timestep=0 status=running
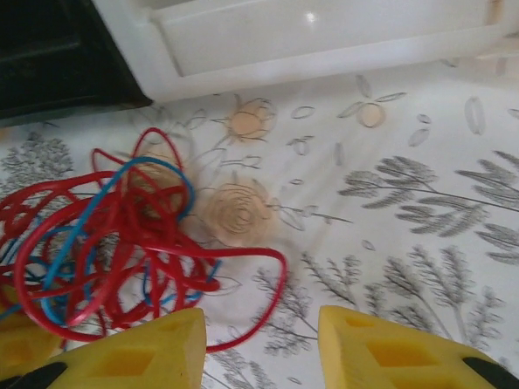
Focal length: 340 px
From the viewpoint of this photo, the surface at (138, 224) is 133 millimeters away.
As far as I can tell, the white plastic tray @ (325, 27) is 94 millimeters from the camera.
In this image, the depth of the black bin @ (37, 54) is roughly 113 millimeters.
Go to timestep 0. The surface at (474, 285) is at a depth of 117 millimeters.
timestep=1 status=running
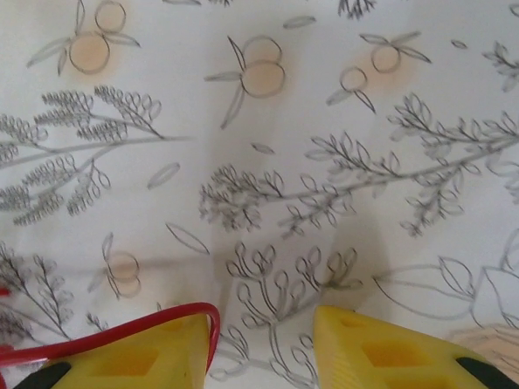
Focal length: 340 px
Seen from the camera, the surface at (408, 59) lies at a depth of 82 millimeters.
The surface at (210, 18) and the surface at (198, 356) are 83 millimeters apart.
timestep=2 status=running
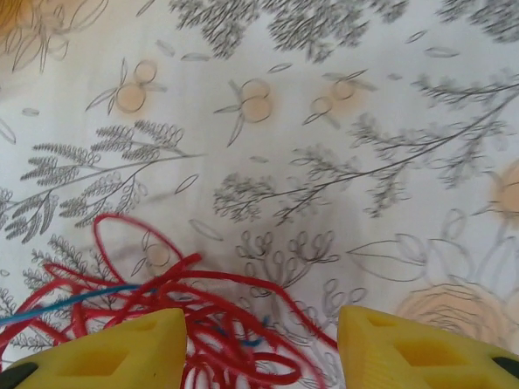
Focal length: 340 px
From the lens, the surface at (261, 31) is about 118 millimeters away.
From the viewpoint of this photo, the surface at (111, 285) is 133 millimeters away.
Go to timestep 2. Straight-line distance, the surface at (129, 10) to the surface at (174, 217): 78 millimeters.
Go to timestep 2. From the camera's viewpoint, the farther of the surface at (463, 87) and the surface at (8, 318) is the surface at (8, 318).
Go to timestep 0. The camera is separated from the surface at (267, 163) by 138 millimeters.
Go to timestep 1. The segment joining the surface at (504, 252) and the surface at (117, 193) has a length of 104 millimeters.
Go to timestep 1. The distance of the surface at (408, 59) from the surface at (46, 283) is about 119 millimeters.
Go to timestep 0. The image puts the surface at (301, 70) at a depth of 102 millimeters.
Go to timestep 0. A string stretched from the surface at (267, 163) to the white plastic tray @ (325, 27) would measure 57 millimeters.
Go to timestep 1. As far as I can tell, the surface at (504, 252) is 86 millimeters from the camera.
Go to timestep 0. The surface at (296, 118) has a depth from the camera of 135 millimeters.
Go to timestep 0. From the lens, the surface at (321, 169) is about 132 millimeters away.
